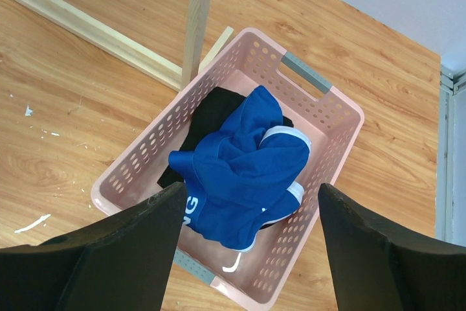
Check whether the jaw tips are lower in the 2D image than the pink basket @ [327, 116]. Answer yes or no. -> Yes.
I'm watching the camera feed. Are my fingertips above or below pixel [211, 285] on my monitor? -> Above.
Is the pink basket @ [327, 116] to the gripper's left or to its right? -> Right.
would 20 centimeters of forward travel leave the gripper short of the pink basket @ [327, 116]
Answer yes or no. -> Yes.
